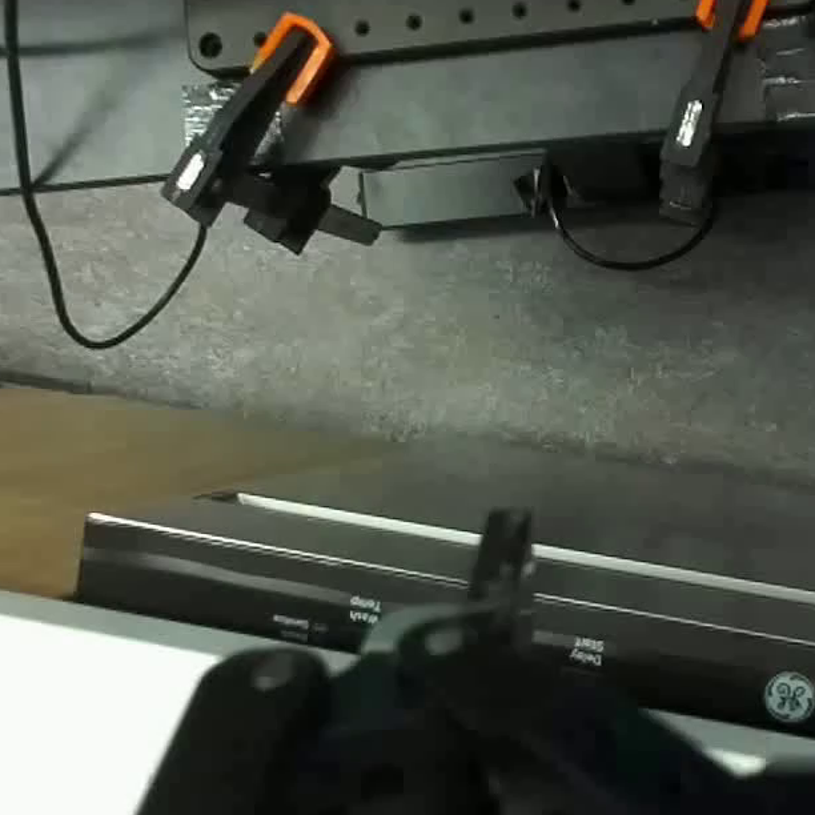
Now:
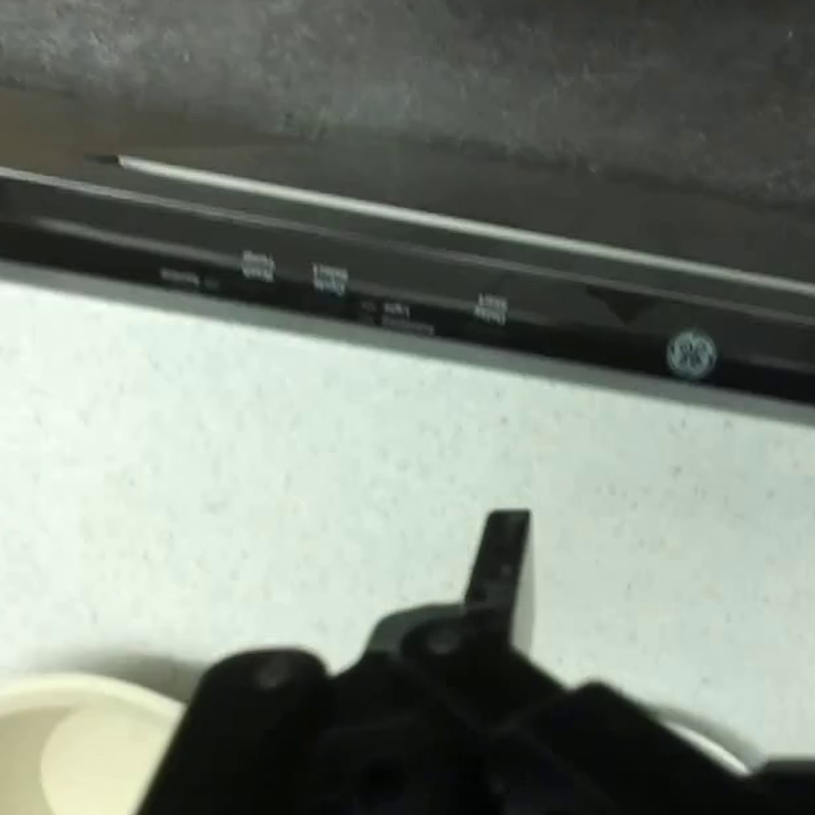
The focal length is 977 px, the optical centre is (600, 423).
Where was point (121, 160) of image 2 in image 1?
[240, 497]
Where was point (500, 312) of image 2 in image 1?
[595, 655]
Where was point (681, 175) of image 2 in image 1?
[754, 463]
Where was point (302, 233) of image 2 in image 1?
[404, 575]
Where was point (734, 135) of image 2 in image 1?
[804, 424]
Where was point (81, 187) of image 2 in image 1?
[206, 536]
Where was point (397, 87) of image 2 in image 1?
[483, 389]
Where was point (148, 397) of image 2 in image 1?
hidden
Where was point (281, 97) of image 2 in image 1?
[376, 401]
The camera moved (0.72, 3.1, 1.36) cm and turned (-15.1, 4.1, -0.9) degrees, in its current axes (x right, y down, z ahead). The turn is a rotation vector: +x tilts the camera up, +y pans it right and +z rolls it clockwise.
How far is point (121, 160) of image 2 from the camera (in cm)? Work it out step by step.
Match in image 1: (240, 497)
Lens distortion: small
Corrected for the turn = (240, 497) rotated by (15.1, -4.1, 0.9) degrees = (152, 229)
Disparity in y = 229 - 160 = 69 px
Pixels from centre = 229 - 423 = -194 px
Depth = (focal length * move down - pixels from centre * move ahead) / disparity = (977 * 3.1 - (-194) * 1.36) / 69 = (3028.7 - (-263.84)) / 69 = 3292.54 / 69 = 47.7 cm
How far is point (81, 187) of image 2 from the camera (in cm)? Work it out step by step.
Match in image 1: (206, 536)
Lens distortion: small
Corrected for the turn = (206, 536) rotated by (15.1, -4.1, 0.9) degrees = (120, 269)
Disparity in y = 269 - 187 = 82 px
Pixels from centre = 269 - 423 = -154 px
Depth = (focal length * move down - pixels from centre * move ahead) / disparity = (977 * 3.1 - (-154) * 1.36) / 82 = (3028.7 - (-209.44)) / 82 = 3238.14 / 82 = 39.5 cm
